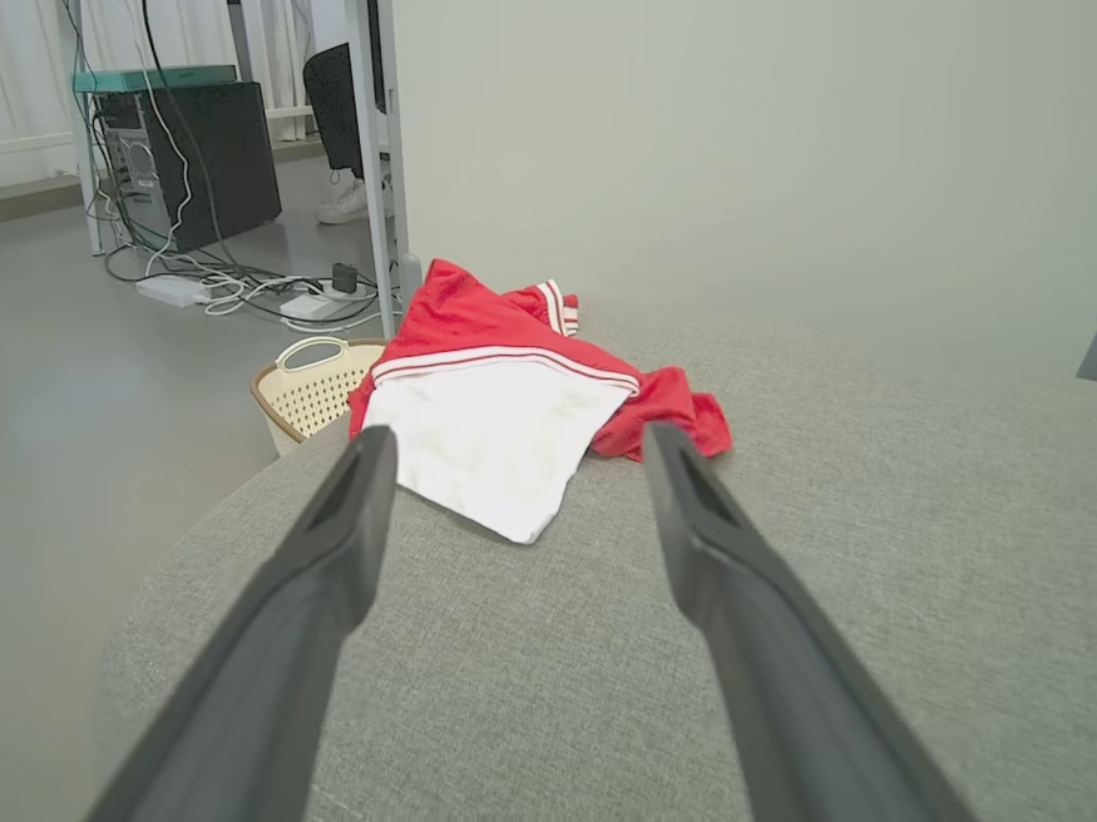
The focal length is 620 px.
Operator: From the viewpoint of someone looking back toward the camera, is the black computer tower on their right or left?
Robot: right
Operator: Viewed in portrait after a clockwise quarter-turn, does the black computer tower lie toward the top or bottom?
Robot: top
